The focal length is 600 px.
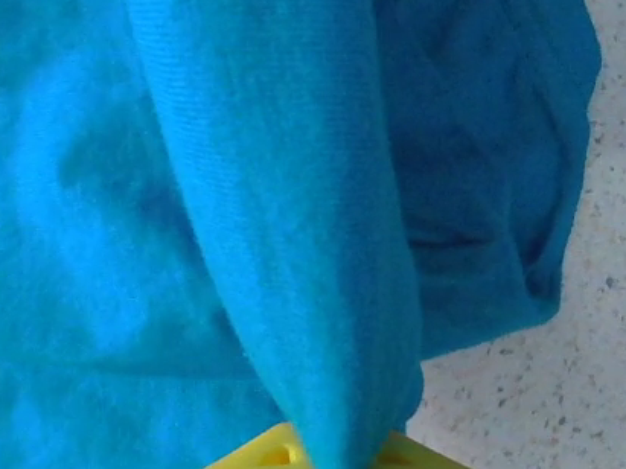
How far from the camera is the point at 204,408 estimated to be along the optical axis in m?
0.154

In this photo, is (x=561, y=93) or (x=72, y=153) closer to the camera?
(x=72, y=153)

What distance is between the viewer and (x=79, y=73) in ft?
0.501

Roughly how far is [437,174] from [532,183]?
3.4cm

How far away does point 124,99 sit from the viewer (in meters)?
0.148

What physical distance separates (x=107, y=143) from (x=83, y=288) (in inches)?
1.42

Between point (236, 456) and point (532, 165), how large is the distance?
137 millimetres

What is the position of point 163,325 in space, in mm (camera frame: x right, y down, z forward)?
(-35, 22, 143)

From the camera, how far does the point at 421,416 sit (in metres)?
0.194

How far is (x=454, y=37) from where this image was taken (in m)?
0.175

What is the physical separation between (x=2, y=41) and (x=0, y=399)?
92 millimetres

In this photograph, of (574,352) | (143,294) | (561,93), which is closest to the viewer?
(143,294)

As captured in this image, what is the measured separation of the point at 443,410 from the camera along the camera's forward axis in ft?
0.641

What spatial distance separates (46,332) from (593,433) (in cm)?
18.1

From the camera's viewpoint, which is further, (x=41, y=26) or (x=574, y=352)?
(x=574, y=352)

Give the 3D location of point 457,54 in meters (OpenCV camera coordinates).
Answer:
(0.043, -0.053, 0.175)

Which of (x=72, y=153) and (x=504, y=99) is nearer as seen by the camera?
(x=72, y=153)

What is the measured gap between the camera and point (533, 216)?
7.22 inches

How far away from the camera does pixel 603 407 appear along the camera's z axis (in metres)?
0.205

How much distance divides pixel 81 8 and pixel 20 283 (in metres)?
0.072

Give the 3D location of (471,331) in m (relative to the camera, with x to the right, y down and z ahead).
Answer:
(0.046, 0.028, 0.170)

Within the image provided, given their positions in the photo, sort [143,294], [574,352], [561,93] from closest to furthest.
[143,294] < [561,93] < [574,352]

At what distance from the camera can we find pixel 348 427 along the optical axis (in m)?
0.075
